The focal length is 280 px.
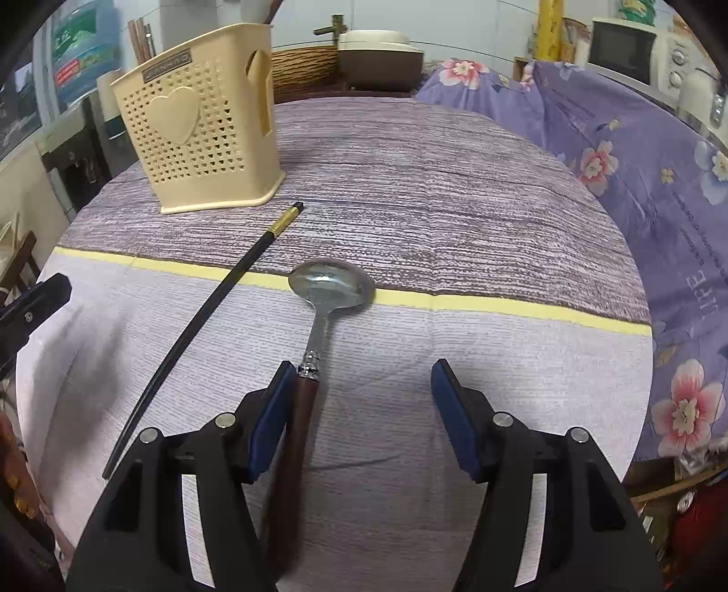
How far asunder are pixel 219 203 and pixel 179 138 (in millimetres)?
73

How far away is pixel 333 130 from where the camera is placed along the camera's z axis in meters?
0.342

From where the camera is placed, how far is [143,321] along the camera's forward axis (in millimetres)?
141

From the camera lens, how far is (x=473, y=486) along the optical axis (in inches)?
3.44

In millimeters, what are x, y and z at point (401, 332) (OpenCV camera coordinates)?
(18, 19, 137)

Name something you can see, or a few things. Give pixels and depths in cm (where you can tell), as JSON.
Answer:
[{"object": "metal spoon", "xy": [318, 319], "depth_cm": 13.7}, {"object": "ribbed lilac tabletop", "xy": [455, 364]}, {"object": "slim black chopstick", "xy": [204, 319], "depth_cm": 14.2}]

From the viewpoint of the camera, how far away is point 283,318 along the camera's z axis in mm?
144

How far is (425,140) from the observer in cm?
31.1

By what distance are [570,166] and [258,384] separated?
2.738 ft

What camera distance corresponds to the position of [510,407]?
0.354ft

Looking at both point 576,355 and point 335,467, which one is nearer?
point 335,467

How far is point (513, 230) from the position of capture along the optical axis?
0.190m

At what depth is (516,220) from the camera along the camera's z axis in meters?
0.198

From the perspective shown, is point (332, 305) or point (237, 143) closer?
point (332, 305)

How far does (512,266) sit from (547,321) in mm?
44

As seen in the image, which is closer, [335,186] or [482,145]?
[335,186]

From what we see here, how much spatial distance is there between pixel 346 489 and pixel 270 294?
111mm

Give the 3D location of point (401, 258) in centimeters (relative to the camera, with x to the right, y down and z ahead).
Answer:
(2.3, -2.2, 17.2)
